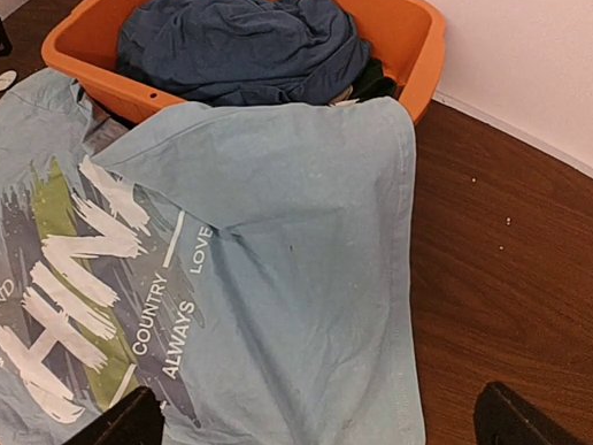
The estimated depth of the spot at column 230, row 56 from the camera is 14.6 in.
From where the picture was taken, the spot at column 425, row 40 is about 14.7 in away.
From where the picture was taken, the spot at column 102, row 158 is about 12.6 in away.
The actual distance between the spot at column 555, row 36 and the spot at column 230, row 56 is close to 14.2 in.
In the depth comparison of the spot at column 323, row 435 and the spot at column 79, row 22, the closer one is the spot at column 323, row 435.
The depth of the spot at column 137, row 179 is 13.4 in.
